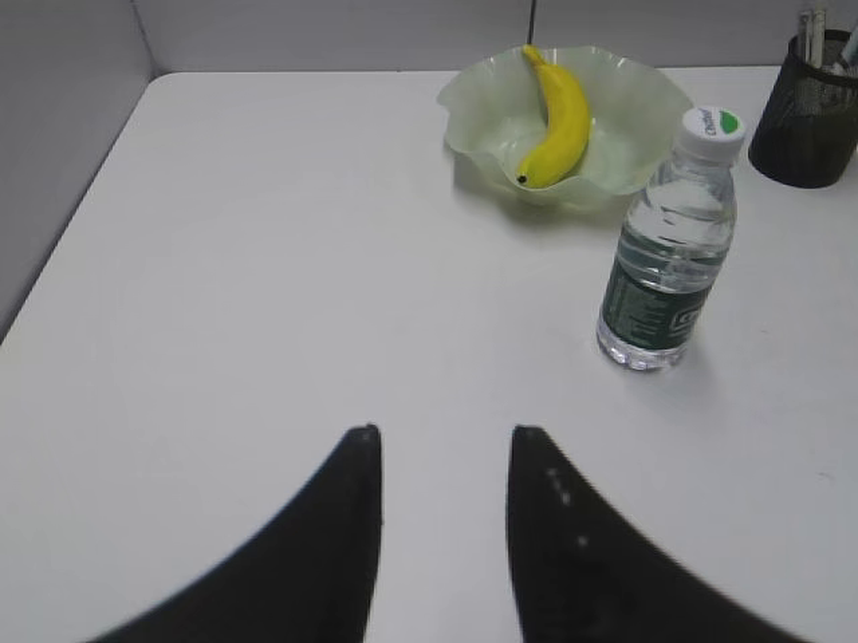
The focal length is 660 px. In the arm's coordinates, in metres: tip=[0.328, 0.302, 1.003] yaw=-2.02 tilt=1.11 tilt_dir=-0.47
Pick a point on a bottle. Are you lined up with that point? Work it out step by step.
Bottle: at (680, 220)
Going straight down, the gripper lands: below the image
Gap right in the image ≈ 0.131 m
Gap up in the image ≈ 0.211 m
Image right, in the arm's axes = (cos(yaw), sin(yaw)) = (cos(-2.02), sin(-2.02)) = (-0.434, -0.901)
Image up, in the arm's axes = (-sin(yaw), cos(yaw)) = (0.901, -0.434)
Move = gap right · image right + gap up · image up = 0.131 · (-0.434, -0.901) + 0.211 · (0.901, -0.434) = (0.133, -0.210) m
New position = tip + move = (0.328, 0.302) + (0.133, -0.210) = (0.461, 0.092) m
Distance to move = √(0.133² + (-0.210)²) = 0.249 m
Lined up (within 0.02 m)? 0.249 ≥ 0.02, so no
